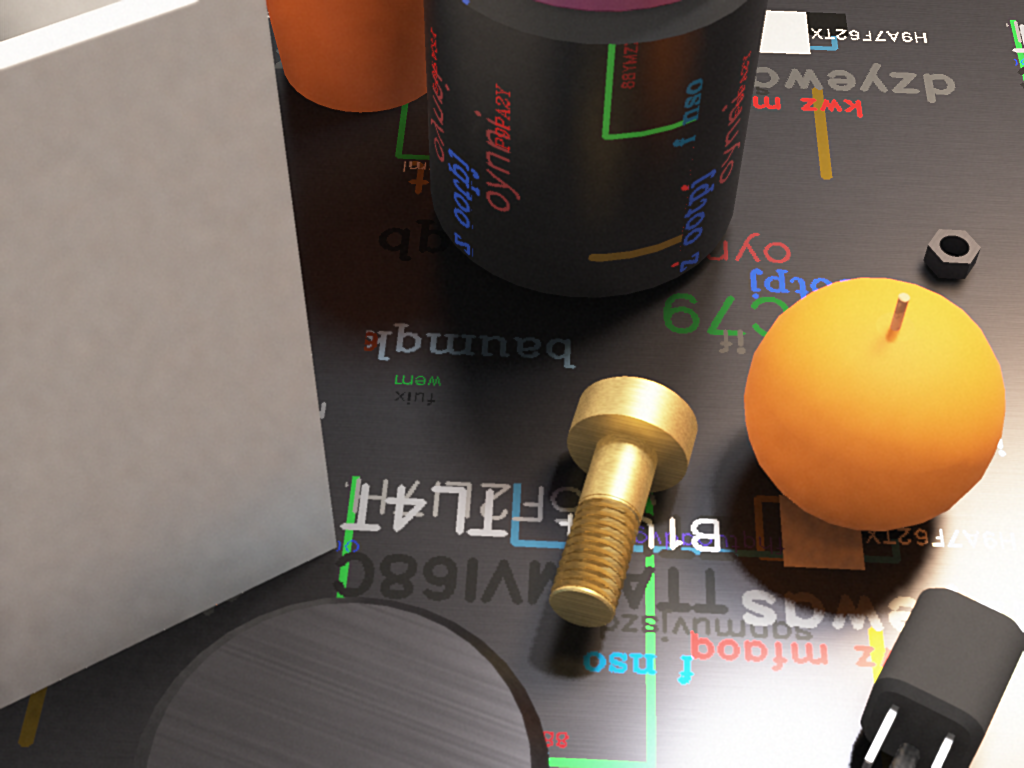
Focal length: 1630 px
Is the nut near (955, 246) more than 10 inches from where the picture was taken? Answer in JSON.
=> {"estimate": true}
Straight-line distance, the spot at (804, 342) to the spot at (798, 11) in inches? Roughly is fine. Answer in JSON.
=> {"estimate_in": 8}
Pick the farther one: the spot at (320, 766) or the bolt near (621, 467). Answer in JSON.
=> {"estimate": "bolt near (621, 467)"}
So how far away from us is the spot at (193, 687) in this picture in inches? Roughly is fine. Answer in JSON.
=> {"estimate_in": 13}
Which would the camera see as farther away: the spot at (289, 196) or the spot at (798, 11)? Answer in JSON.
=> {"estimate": "spot at (798, 11)"}
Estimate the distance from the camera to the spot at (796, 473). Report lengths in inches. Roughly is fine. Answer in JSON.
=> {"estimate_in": 15}
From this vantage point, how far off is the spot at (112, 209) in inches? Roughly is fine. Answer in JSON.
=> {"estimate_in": 11}
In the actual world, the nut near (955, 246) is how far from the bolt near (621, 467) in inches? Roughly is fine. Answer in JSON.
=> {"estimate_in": 5}
